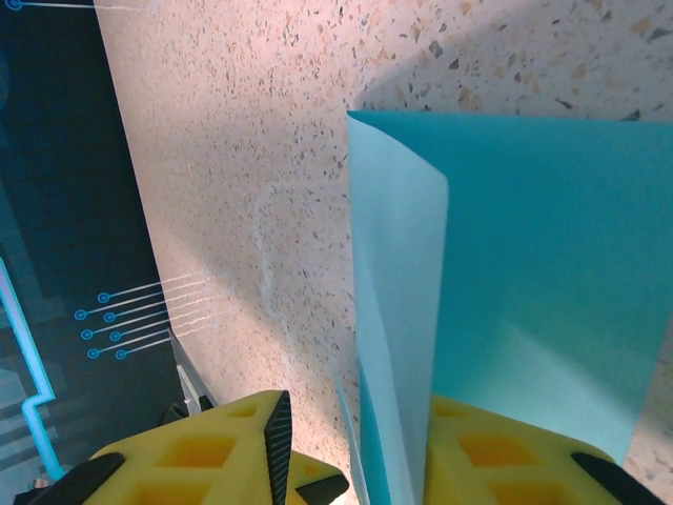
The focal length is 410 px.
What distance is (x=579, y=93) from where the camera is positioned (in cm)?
8.0

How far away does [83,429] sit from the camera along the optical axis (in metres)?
0.723

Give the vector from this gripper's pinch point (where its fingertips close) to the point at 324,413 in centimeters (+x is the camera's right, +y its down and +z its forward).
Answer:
(-0.9, 5.4, 13.8)

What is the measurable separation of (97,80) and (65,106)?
5.9 centimetres

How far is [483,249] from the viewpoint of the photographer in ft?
0.348

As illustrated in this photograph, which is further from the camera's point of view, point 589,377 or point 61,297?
point 61,297

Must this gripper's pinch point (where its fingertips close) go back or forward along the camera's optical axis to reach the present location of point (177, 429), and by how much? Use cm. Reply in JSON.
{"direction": "back", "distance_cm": 2.3}

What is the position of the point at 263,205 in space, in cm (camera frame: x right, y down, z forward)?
(-4.1, -2.8, 22.9)

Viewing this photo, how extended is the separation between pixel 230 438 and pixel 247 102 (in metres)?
0.183

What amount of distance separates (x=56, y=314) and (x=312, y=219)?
25.70 inches

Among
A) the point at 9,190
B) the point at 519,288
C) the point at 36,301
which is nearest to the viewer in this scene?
the point at 519,288

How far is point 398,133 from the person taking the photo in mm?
122

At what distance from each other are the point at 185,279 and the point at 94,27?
1.286ft

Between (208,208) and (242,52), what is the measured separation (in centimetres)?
14.9

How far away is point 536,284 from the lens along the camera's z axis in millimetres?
96

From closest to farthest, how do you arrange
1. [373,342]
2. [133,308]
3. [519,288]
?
1. [519,288]
2. [373,342]
3. [133,308]

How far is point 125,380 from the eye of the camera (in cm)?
73.7

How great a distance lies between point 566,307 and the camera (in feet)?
0.300

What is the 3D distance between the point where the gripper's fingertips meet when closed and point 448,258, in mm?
52

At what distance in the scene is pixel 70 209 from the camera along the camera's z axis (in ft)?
2.056

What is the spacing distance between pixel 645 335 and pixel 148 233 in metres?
0.690

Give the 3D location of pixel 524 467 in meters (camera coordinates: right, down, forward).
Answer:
(0.027, 0.030, 0.059)

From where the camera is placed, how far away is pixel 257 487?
6.3 centimetres

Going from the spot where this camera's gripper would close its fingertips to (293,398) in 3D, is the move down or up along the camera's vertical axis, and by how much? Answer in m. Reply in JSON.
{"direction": "down", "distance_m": 0.057}

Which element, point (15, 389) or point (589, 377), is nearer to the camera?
point (589, 377)

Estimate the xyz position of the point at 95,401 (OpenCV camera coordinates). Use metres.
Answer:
(-0.429, 0.255, 0.719)

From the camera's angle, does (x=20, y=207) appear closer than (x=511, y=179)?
No
